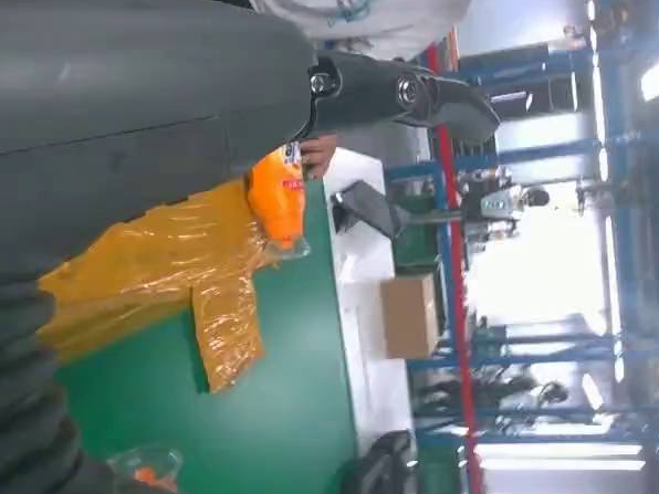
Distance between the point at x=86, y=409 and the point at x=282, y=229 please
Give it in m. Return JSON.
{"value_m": 0.29}

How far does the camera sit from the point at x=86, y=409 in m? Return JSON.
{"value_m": 0.38}

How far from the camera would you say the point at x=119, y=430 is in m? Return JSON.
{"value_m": 0.40}

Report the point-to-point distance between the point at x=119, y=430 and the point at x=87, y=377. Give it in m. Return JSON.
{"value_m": 0.06}

